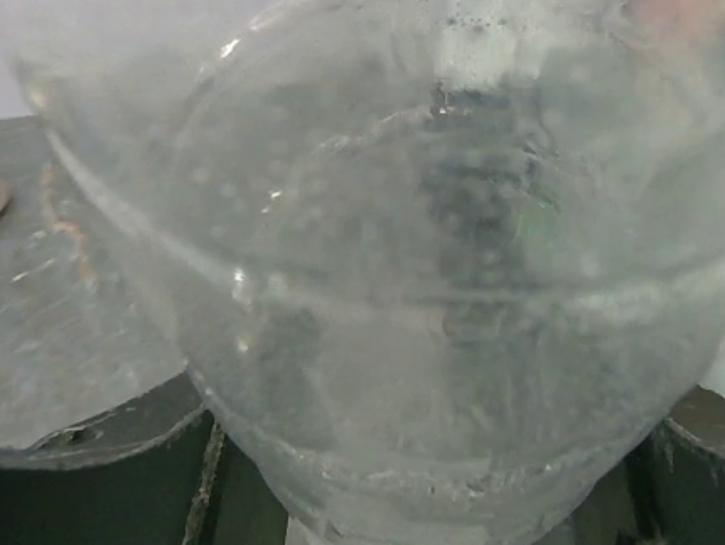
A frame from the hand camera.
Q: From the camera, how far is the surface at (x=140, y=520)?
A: 2.7 inches
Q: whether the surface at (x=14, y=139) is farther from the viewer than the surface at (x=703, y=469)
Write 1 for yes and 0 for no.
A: 1
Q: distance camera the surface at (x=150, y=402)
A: 3.8 inches
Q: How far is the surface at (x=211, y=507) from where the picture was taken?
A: 3.4 inches
